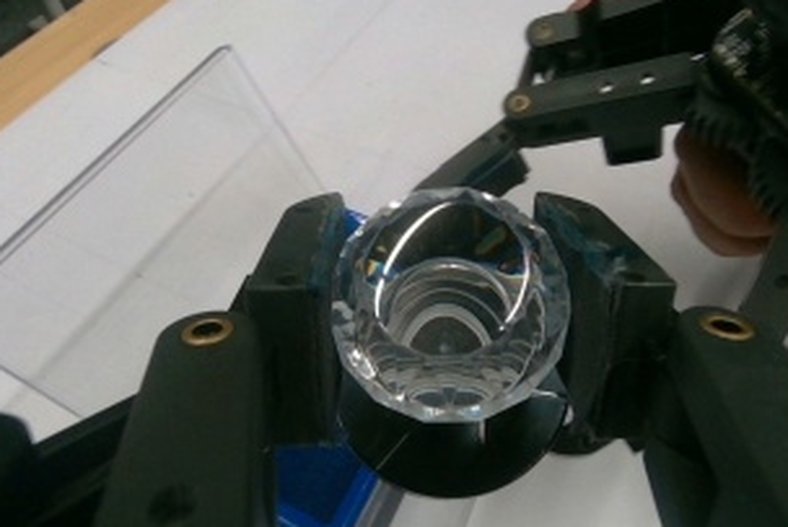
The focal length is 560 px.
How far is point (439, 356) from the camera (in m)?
0.093
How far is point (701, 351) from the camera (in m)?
0.072
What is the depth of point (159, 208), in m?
0.207
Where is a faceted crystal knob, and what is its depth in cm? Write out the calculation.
Location: (449, 276)
Edges: (451, 190), (451, 421)
Span in pixels = 421 - 190 = 231 px
Real span: about 4.1 cm
Depth = focal length * real span / span in pixels = 560 * 4.1 / 231 = 9.9 cm
